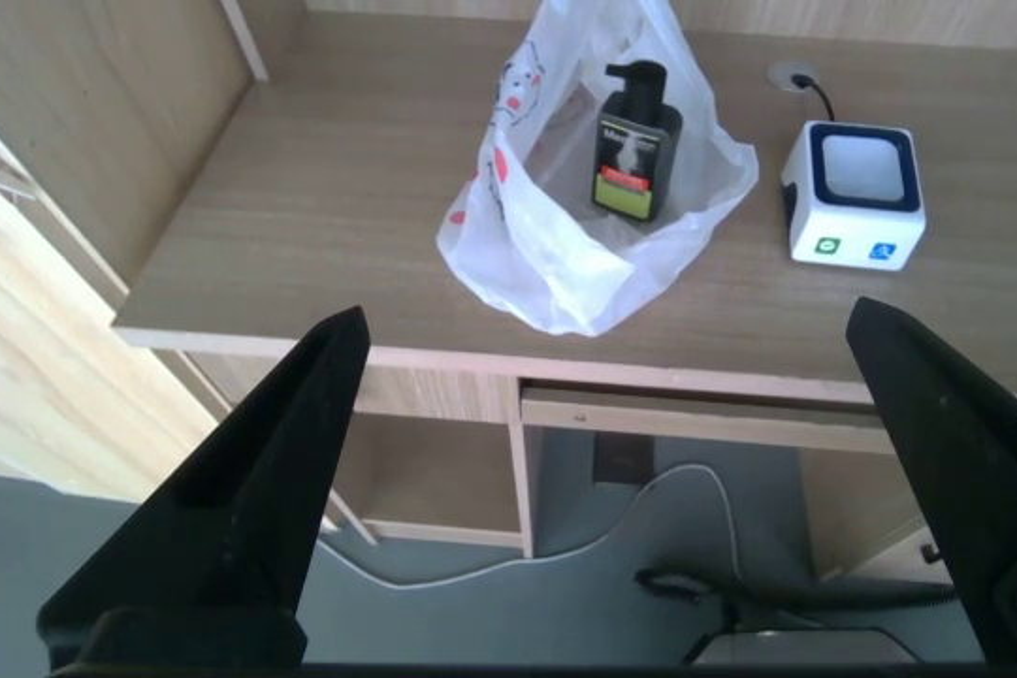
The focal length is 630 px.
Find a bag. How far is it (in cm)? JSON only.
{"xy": [550, 257], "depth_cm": 43.5}
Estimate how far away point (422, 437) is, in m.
1.08
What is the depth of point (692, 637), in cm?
100.5
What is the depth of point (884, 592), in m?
1.04
